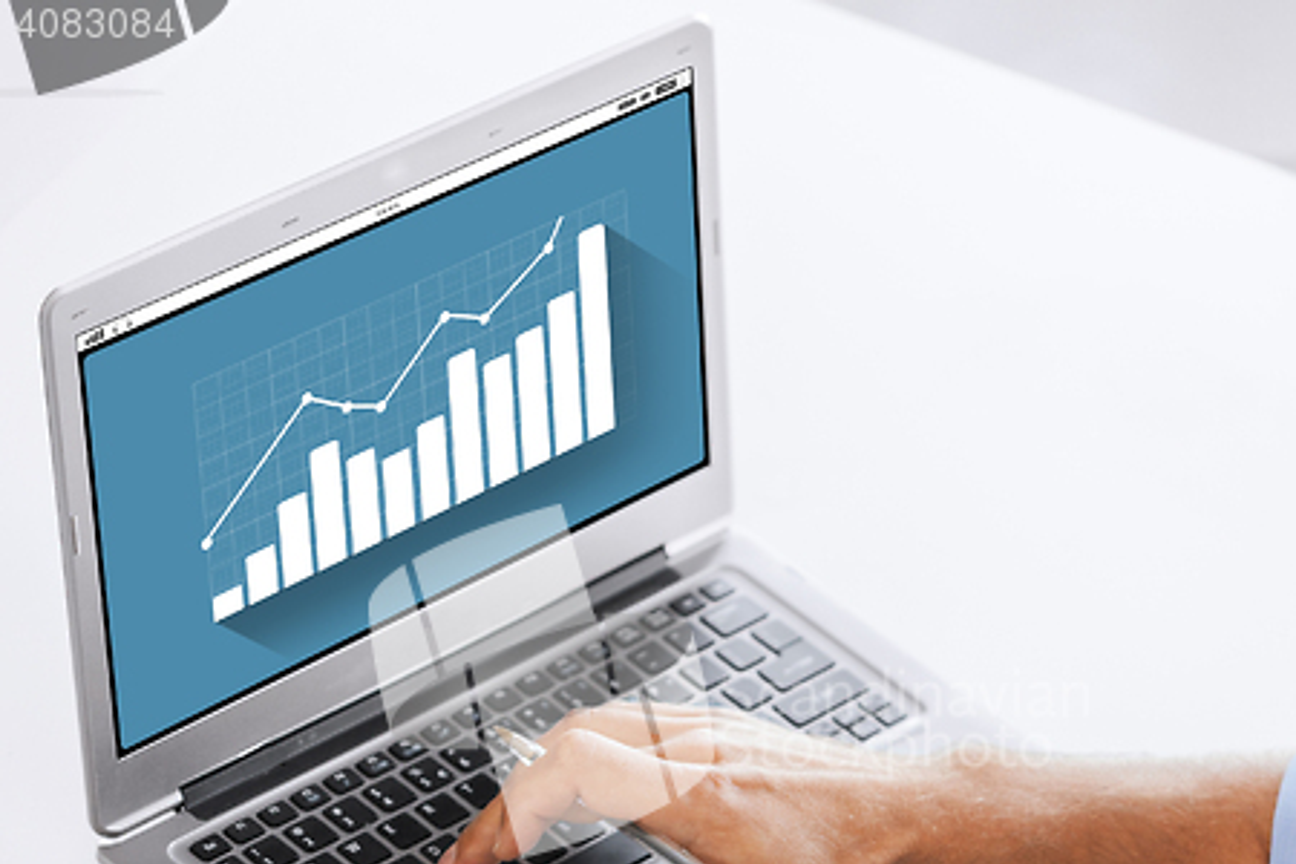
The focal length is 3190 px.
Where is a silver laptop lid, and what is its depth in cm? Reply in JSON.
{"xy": [387, 410], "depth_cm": 112.5}
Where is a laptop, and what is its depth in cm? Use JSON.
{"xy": [439, 586], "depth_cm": 117.5}
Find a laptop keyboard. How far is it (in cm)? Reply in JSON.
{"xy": [453, 770], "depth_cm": 114.7}
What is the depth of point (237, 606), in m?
1.114
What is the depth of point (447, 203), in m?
1.120
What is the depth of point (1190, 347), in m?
1.417
